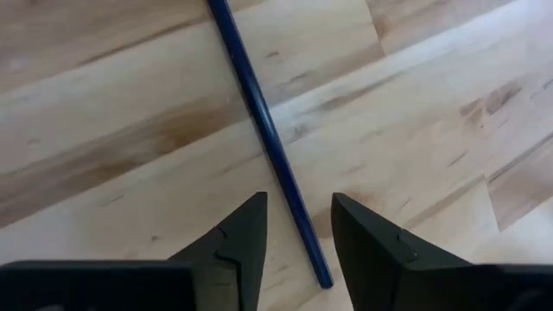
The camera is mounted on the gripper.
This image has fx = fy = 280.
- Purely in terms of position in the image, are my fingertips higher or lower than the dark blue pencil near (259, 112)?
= lower
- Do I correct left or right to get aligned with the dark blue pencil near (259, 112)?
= left
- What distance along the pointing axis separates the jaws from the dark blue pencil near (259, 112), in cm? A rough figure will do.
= 3
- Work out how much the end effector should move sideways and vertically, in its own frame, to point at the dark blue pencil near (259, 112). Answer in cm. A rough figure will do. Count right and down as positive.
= [-2, -3]
